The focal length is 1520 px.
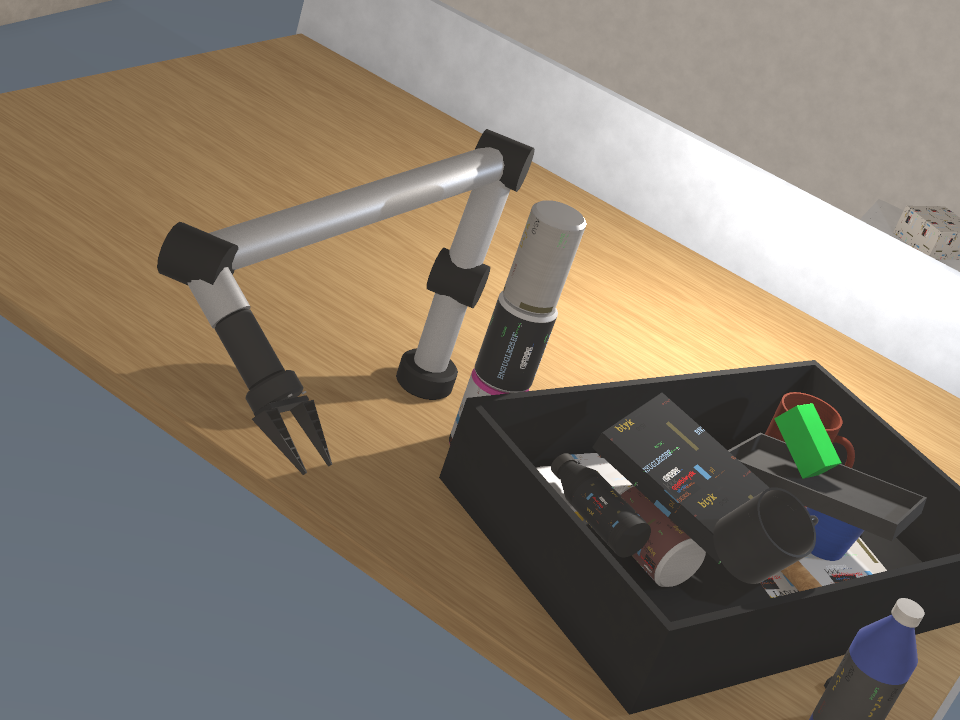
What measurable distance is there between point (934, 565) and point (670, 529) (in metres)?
0.313

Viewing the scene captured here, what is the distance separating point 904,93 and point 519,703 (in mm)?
2878

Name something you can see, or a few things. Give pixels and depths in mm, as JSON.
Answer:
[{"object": "mug", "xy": [754, 544], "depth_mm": 1673}]

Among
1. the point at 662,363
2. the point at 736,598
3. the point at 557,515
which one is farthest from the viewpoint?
the point at 662,363

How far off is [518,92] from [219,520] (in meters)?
1.089

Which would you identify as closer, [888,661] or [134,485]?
[888,661]

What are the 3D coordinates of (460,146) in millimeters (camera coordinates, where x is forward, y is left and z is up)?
(2714, 35, 380)

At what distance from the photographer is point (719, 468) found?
182.5 cm

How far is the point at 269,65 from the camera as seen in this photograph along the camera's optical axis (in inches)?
109.04

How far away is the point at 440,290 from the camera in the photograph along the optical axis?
191.6 cm

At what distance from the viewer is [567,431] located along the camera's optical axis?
1913mm

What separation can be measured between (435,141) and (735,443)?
0.884m

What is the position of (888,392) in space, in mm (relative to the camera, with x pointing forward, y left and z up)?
(2392, -641, -51)

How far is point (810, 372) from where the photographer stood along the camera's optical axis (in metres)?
2.131

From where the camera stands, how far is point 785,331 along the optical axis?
8.098ft

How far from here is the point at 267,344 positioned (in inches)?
61.28

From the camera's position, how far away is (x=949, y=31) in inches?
191.21
